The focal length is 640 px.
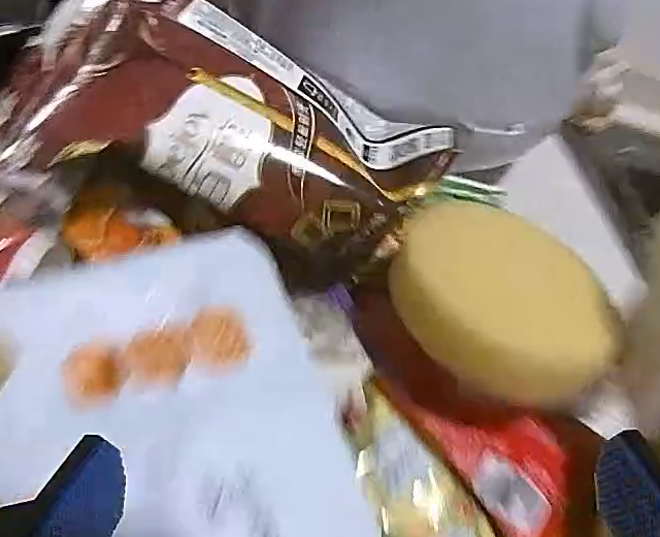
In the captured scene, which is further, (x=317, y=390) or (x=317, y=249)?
(x=317, y=249)

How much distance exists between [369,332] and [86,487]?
0.504 ft

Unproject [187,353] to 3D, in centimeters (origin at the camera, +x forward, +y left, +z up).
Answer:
(14.2, 3.3, -1.9)

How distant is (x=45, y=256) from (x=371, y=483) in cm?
12.3

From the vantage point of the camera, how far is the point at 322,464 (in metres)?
0.136

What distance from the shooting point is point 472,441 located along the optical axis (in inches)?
8.67

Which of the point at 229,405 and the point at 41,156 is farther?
the point at 41,156

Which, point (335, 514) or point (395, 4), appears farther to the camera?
point (395, 4)

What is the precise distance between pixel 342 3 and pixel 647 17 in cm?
37.8

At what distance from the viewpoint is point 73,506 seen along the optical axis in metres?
0.091

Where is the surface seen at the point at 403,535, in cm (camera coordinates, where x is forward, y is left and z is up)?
(17.2, -2.1, -7.7)

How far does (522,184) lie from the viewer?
1.267 ft

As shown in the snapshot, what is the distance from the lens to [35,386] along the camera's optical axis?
129 mm

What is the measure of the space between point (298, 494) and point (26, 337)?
0.233 ft

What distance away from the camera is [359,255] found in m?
0.237

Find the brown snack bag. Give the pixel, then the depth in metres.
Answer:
(236,119), 0.214 metres

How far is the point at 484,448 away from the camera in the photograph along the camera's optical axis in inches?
8.65

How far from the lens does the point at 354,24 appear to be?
263mm
